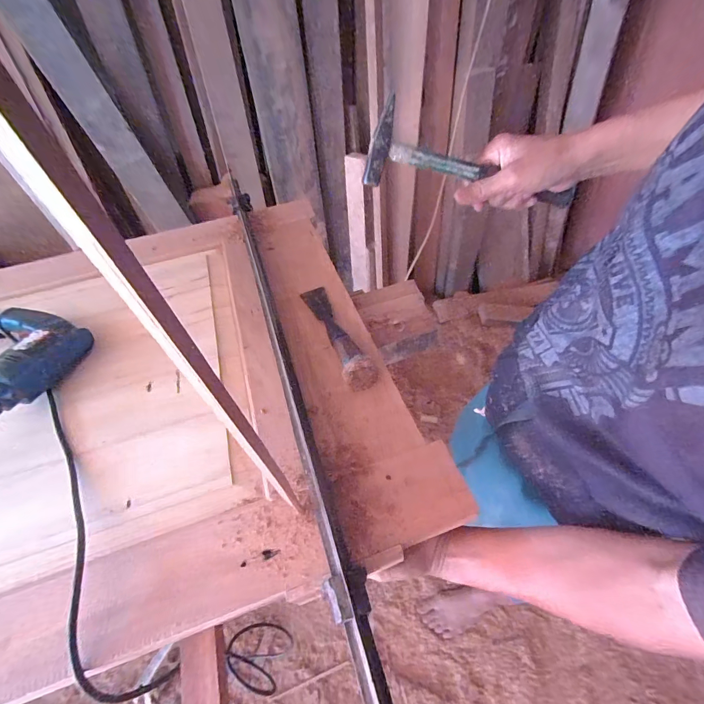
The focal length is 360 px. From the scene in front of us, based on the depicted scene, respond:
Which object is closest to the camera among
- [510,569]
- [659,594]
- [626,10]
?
[659,594]

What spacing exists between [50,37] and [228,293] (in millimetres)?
825

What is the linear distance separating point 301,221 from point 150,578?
0.71 m

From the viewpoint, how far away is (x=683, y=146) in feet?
0.70

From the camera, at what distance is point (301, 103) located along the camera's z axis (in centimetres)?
108.7

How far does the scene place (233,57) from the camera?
3.362 ft

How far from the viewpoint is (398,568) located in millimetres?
405

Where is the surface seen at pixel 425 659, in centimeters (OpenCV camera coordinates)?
(19.0, 80.2, 91.1)

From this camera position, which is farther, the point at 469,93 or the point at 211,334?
the point at 469,93

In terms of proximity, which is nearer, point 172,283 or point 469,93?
point 172,283

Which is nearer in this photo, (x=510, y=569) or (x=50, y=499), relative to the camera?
(x=510, y=569)

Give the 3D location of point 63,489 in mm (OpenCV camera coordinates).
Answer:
(-358, 172, 441)

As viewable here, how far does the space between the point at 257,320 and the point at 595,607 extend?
556 mm

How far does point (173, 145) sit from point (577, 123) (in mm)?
1388

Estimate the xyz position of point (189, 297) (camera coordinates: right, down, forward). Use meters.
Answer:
(-0.309, -0.102, 0.677)

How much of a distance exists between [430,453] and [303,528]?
17.3cm

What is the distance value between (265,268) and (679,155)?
613 mm

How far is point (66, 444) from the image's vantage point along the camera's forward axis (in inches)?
18.97

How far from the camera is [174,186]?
3.860ft

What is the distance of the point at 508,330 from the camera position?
1.47m

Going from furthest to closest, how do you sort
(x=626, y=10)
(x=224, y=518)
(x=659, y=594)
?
(x=626, y=10) → (x=224, y=518) → (x=659, y=594)

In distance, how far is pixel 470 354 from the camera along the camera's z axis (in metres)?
1.45

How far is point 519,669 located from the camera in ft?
2.87
